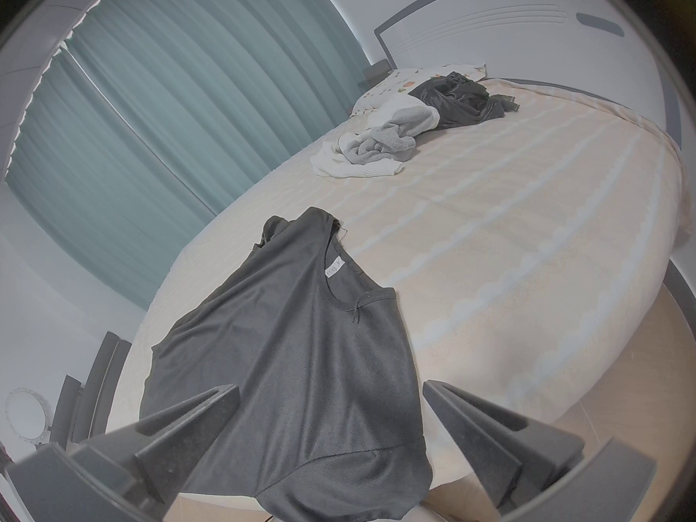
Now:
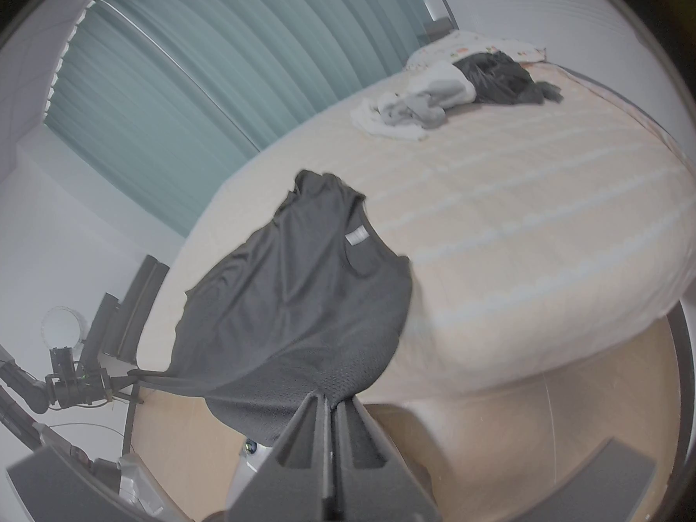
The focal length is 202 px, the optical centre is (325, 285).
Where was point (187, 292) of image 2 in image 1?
[147, 383]
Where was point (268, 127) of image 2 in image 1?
[224, 191]
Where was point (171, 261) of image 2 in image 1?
[132, 336]
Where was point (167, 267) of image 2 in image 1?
[129, 344]
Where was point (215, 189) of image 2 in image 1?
[175, 257]
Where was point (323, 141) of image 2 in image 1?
[284, 194]
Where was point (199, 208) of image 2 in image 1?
[160, 278]
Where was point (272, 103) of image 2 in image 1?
[227, 164]
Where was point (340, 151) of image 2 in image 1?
[306, 200]
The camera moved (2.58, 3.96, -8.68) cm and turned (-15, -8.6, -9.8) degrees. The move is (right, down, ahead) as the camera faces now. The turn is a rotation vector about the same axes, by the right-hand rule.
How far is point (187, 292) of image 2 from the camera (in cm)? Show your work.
In image 1: (147, 383)
Lens distortion: too large to triangulate
Estimated depth ≈ 59.2 cm
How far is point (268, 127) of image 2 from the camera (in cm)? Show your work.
In image 1: (224, 191)
Lens distortion: too large to triangulate
Estimated depth ≈ 136.0 cm
